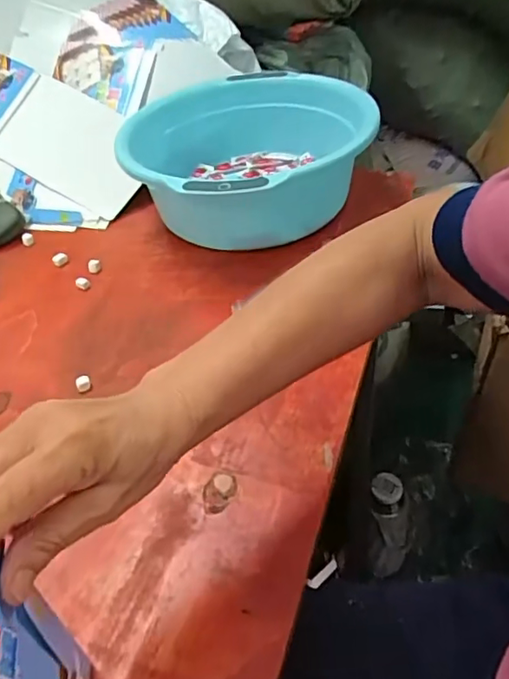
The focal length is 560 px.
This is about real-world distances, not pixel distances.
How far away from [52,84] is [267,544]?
66.6 cm

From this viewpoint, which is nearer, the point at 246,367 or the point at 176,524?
the point at 246,367

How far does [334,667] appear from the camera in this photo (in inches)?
16.67

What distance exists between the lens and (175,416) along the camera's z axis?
0.960 feet

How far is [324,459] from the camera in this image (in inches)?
17.07

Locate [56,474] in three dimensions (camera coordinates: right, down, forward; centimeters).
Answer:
(-8.4, 5.7, 23.9)

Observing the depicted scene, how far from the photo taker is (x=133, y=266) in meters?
0.63

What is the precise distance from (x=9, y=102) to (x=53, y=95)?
8.1cm

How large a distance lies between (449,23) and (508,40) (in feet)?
0.45

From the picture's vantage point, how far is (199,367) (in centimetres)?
32.5

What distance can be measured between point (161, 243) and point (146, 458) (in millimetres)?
422

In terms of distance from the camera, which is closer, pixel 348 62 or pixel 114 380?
pixel 114 380

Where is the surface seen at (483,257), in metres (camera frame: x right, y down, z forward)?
(0.129, -0.047, 0.320)

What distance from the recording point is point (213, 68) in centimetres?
80.7

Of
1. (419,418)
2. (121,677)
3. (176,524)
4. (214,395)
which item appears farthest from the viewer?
(419,418)

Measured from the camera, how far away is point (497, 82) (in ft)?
3.85

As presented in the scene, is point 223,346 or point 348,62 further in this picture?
point 348,62

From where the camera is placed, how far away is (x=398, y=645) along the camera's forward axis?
0.43 meters

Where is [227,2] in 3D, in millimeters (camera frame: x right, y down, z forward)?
(-40, -501, 796)

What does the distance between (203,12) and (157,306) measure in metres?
0.48

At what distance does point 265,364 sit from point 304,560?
0.479 feet

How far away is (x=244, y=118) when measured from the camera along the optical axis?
744 millimetres

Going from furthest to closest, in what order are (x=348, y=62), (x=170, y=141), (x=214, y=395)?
(x=348, y=62) → (x=170, y=141) → (x=214, y=395)
